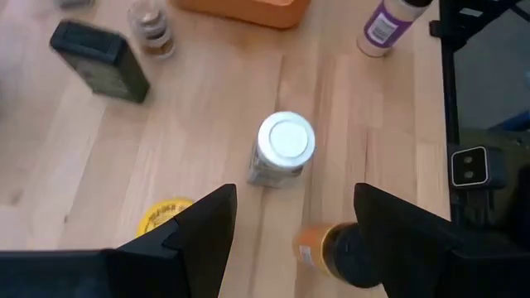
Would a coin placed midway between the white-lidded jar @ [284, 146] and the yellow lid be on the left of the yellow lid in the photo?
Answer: No
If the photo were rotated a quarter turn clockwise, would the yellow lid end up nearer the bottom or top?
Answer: Top
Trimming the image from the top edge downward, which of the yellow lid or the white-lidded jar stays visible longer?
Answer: The yellow lid
